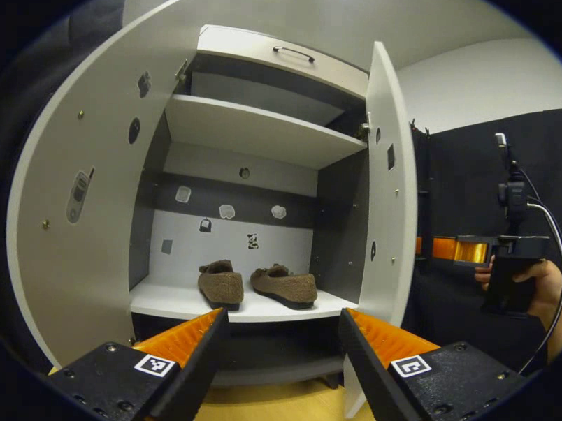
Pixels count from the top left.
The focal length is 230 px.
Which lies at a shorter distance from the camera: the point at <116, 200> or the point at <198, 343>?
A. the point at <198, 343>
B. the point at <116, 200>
A

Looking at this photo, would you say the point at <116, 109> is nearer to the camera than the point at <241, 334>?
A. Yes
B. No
A

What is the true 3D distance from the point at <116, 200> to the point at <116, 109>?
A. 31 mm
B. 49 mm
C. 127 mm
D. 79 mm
C

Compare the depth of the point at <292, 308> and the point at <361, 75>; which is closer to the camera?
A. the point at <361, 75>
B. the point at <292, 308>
B

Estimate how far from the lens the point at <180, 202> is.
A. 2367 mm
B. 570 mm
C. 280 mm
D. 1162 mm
B

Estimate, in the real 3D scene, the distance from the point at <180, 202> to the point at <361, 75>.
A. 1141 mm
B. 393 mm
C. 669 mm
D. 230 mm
C

